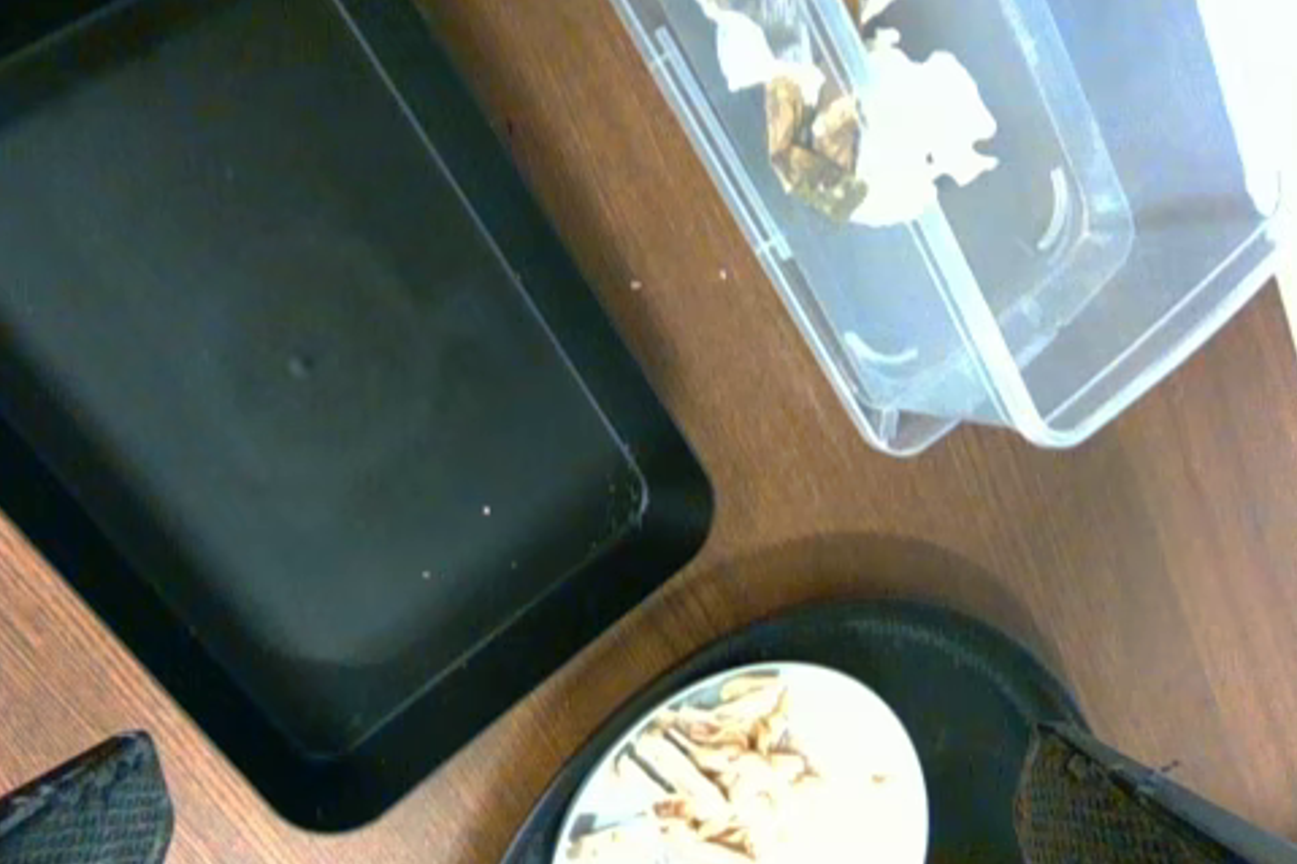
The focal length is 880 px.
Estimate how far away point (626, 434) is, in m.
0.352
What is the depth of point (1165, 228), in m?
0.403
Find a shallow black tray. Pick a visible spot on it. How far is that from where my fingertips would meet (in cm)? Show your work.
Where the fingertips would meet: pixel (597, 775), depth: about 9.5 cm
Shallow black tray: pixel (139, 201), depth: about 28.5 cm
Ahead = object depth - fingertip depth = 28.5 - 9.5 = 19.0 cm
Right of the fingertips: about -15.1 cm
Down from the fingertips: about -11.9 cm
Total distance = sqrt(ahead^2 + right^2 + down^2) = sqrt(19.0^2 + (-15.1)^2 + (-11.9)^2) = 27.0 cm
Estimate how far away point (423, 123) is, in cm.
31.4
